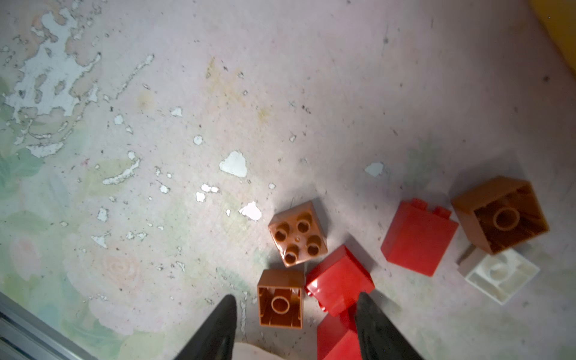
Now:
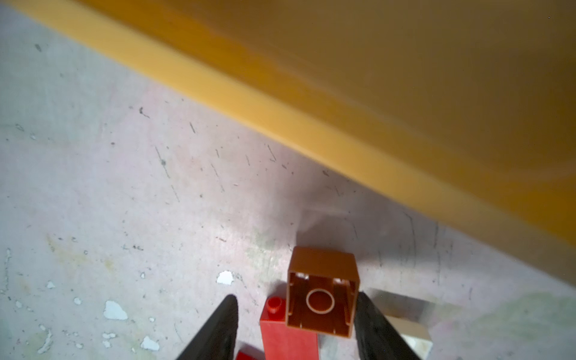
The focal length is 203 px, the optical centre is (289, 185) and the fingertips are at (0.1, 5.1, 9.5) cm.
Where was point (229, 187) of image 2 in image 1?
[430, 88]
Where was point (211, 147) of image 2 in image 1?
[437, 47]
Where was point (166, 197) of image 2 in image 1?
[367, 72]
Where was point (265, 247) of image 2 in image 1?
[429, 153]
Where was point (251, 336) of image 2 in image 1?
[364, 233]
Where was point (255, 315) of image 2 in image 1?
[381, 214]
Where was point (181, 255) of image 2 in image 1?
[345, 132]
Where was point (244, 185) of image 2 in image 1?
[445, 91]
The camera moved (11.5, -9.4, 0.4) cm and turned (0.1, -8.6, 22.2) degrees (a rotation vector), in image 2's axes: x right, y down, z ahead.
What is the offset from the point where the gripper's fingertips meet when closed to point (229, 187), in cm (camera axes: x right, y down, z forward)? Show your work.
Match in image 1: (430, 88)
Lens distortion: small
Without the rotation = (430, 88) rotated by (-0.1, 8.6, -22.2) degrees = (424, 21)
Parallax in x = 424 − 229 = 195 px
Pixels from centre = 424 − 289 = 135 px
Depth = (focal length × move right − pixels from centre × move ahead) / parallax = (203 × 11.5 − 135 × 0.4) / 195 = (2334.5 − 54) / 195 = 2280.5 / 195 = 11.7 cm
Right of the camera = (x − centre x) × depth / focal length = (229 − 289) × 11.7 / 203 = -3.5 cm
Down from the camera = (y − centre y) × depth / focal length = (187 − 185) × 11.7 / 203 = 0.1 cm
Offset = (right, down, depth) − fingertips = (-3.5, 0.1, 11.7) − (0.1, 5.1, 9.5) = (-3.6, -5.0, 2.2) cm
Between the fingers? no
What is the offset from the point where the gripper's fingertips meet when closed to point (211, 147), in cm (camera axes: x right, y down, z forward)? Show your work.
Match in image 1: (437, 47)
Lens distortion: small
Without the rotation = (437, 47) rotated by (-0.1, 8.6, -22.2) degrees = (414, -24)
Parallax in x = 414 − 211 = 203 px
Pixels from centre = 414 − 289 = 125 px
Depth = (focal length × move right − pixels from centre × move ahead) / parallax = (203 × 11.5 − 125 × 0.4) / 203 = (2334.5 − 50) / 203 = 2284.5 / 203 = 11.3 cm
Right of the camera ≈ -4.3 cm
Down from the camera ≈ -1.9 cm
Offset = (right, down, depth) − fingertips = (-4.3, -1.9, 11.3) − (0.1, 5.1, 9.5) = (-4.4, -7.0, 1.8) cm
Between the fingers? no
